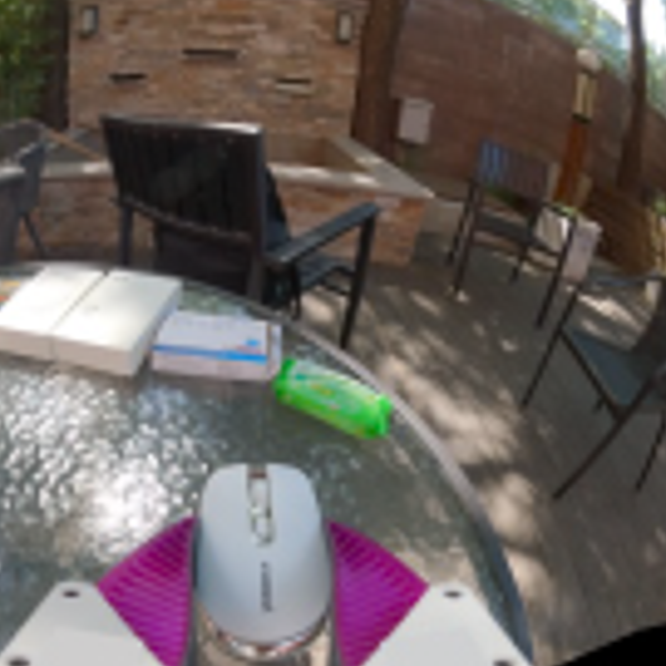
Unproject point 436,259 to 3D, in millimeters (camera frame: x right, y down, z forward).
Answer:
(682, -480, 2726)

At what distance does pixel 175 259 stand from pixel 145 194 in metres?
0.17

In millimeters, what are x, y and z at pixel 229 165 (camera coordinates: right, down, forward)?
(-176, -307, 725)

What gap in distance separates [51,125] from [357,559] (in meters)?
4.14

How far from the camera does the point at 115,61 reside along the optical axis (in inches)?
113.32

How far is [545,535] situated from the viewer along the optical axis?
1.12 meters

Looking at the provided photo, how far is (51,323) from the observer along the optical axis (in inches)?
12.27

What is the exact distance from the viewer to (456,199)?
346.0 cm

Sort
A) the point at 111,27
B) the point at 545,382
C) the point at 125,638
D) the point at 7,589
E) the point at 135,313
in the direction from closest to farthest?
the point at 125,638
the point at 7,589
the point at 135,313
the point at 545,382
the point at 111,27

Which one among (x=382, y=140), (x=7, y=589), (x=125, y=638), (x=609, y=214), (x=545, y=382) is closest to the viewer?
(x=125, y=638)

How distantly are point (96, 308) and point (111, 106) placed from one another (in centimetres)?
383.4

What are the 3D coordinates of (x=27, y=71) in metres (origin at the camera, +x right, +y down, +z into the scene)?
(-2.306, -2.223, 2.314)

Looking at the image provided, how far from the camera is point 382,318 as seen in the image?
1.95 metres

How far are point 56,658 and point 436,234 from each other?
3357 millimetres

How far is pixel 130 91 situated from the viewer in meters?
3.08

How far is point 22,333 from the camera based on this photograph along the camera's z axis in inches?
11.69

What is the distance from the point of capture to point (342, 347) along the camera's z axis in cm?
147.4

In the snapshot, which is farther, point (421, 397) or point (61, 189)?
point (61, 189)

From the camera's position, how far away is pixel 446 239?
313.0cm

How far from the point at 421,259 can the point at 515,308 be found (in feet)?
2.19

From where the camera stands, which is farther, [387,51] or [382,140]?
[382,140]

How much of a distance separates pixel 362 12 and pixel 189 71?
1.65m

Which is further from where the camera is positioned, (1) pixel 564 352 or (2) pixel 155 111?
(2) pixel 155 111
